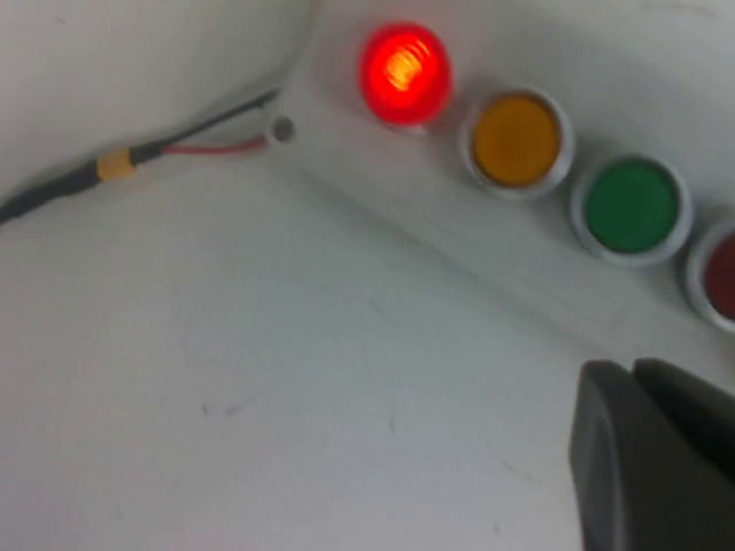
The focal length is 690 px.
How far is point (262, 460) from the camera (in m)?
0.296
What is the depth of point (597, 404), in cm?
9.5
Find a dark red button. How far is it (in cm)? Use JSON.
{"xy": [719, 276], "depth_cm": 18.6}
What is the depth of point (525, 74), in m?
0.204
